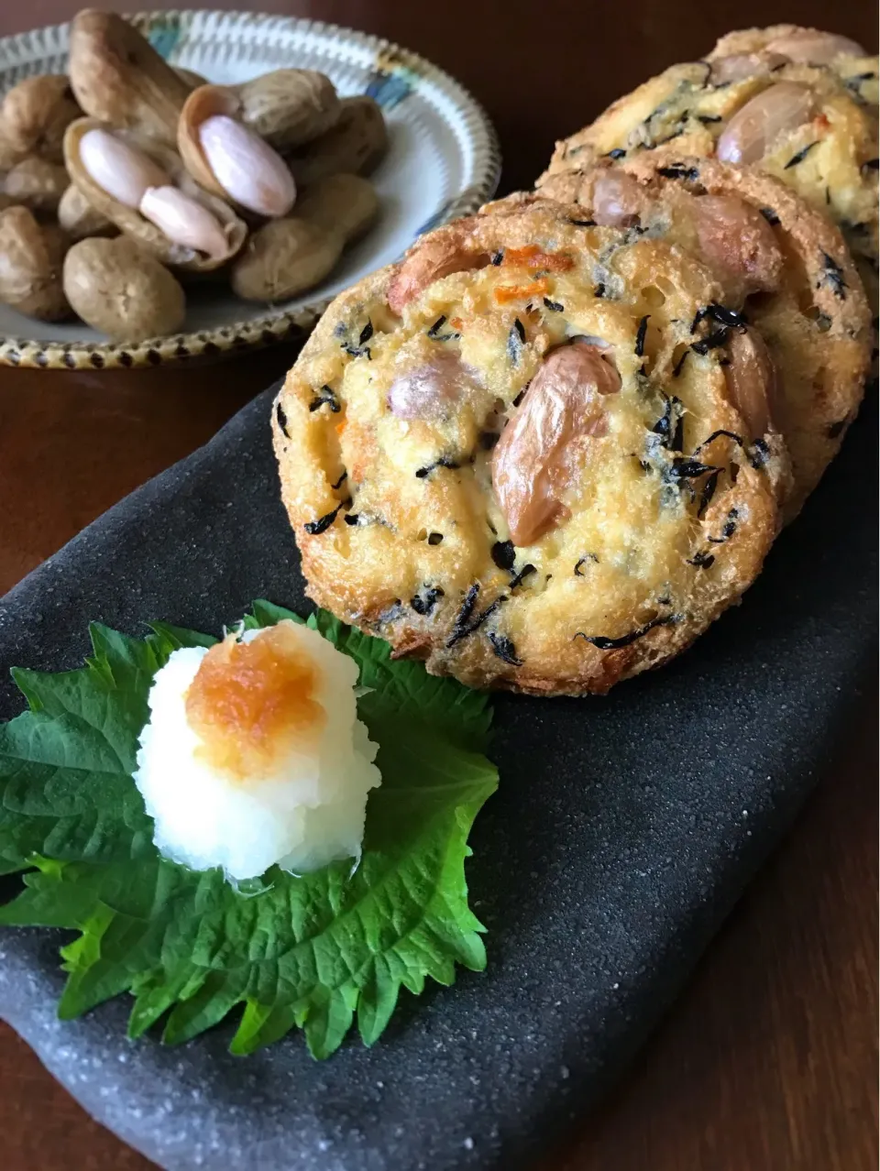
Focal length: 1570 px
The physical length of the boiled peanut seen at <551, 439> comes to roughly 2.5 cm.
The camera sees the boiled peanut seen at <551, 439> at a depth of 18.7 cm.
